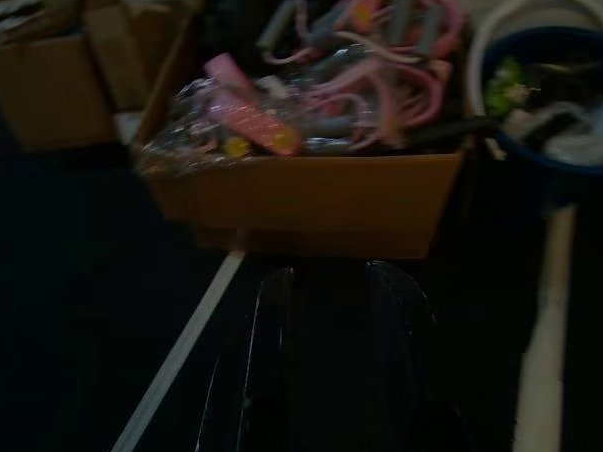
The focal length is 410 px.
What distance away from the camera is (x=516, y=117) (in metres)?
0.66

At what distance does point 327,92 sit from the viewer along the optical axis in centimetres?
63.7

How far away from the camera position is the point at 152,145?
0.62 meters

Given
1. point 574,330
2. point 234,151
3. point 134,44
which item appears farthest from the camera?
point 134,44

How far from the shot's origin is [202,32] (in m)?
0.78

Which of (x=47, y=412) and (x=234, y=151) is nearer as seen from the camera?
(x=234, y=151)

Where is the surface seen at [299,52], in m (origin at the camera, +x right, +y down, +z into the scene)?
(-0.003, -0.286, 0.674)

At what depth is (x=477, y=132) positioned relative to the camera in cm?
58.4

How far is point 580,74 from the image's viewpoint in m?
0.67

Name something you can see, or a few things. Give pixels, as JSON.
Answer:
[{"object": "big cardboard box", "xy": [311, 200]}]

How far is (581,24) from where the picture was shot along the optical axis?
705mm

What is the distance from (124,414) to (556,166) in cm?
82.3

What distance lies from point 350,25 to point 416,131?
19.0cm

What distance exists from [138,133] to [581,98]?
72.9 cm

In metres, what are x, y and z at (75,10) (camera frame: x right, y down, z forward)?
(-0.507, -0.483, 0.917)

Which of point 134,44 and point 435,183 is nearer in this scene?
point 435,183

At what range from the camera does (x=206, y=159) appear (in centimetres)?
59.7

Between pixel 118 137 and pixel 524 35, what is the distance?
0.92m
